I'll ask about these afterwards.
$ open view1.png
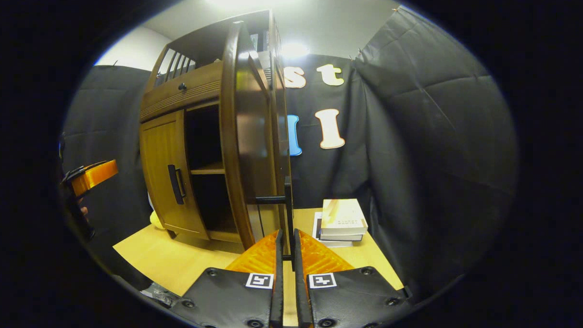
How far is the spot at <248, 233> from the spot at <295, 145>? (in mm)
Looks like 923 millimetres.
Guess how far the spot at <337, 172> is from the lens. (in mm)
1065 millimetres or so.
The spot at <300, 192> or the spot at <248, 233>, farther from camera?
the spot at <300, 192>
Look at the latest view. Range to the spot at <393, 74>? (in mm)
549 millimetres.
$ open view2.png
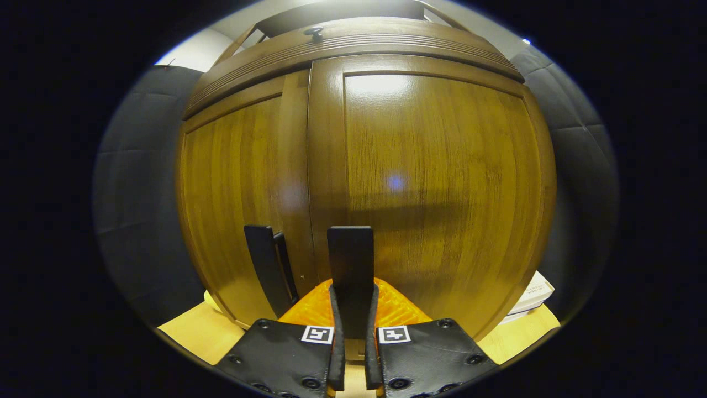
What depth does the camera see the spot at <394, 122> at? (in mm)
Roughly 127 millimetres from the viewpoint.
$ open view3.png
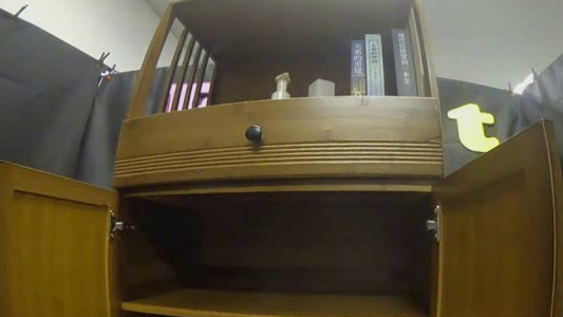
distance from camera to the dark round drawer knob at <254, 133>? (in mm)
Depth: 518 millimetres.
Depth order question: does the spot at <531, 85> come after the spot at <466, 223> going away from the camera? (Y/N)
Y.
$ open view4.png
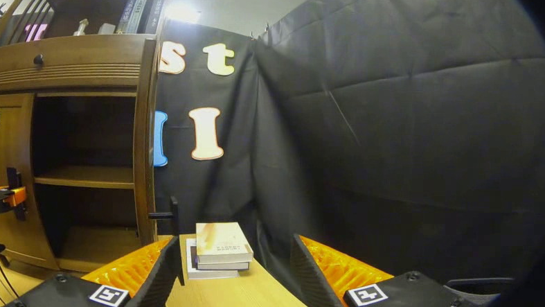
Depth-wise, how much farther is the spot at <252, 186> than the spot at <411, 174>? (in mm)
Estimated 721 millimetres.
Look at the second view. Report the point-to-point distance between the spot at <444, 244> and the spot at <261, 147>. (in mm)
Looks like 207 millimetres.
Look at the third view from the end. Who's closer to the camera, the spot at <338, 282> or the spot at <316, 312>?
Closer: the spot at <316, 312>
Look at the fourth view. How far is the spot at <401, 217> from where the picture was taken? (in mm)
535 millimetres or so.
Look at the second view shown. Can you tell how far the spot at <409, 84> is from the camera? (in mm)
Estimated at 119 millimetres.
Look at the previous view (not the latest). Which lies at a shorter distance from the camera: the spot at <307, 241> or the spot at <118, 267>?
The spot at <118, 267> is nearer.
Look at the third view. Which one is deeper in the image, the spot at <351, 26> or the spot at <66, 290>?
The spot at <351, 26> lies farther out.
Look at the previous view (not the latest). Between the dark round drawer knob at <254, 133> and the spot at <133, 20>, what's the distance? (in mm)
Looks like 1583 millimetres.
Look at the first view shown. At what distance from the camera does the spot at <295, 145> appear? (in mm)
It's roughly 1008 millimetres from the lens.
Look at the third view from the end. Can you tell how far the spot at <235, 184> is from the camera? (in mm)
167 millimetres.
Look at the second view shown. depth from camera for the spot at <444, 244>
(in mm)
That's 141 millimetres.
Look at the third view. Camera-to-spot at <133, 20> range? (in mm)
1598 millimetres from the camera.
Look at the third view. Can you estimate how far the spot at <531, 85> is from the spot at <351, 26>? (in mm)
Best guess: 896 millimetres.
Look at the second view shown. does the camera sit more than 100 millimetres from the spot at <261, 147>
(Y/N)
Y.
